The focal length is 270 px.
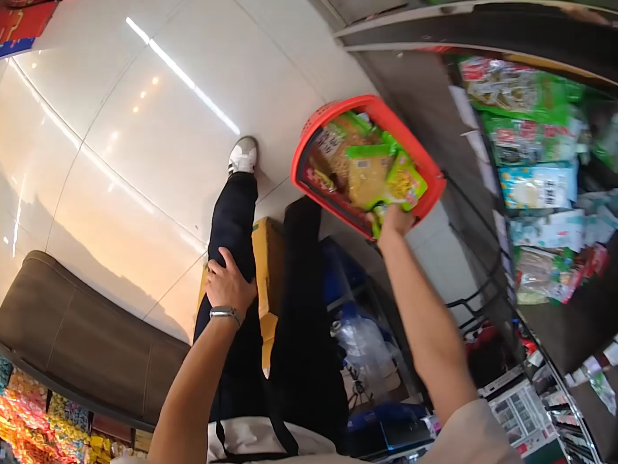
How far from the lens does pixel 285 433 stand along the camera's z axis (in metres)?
0.353

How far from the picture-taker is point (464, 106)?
1.302 feet

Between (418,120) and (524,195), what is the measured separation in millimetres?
438

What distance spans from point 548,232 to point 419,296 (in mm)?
504

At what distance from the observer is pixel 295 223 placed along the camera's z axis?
3.409 ft

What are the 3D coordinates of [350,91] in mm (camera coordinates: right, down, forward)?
(139, -508, 874)

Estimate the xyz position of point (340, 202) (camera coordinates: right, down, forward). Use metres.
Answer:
(0.097, -0.092, 0.835)

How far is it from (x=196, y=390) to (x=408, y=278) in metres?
0.377

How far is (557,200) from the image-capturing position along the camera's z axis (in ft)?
1.403

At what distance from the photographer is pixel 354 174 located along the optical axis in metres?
0.804

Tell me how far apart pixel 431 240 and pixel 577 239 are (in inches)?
36.43

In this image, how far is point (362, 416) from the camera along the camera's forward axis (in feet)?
2.140

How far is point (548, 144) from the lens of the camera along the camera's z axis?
0.343 metres

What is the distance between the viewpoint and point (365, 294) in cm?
138.2

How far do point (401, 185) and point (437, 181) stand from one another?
0.248 metres

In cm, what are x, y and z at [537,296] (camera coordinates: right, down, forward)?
(89.3, 25.1, 75.9)

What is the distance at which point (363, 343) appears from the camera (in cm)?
88.0
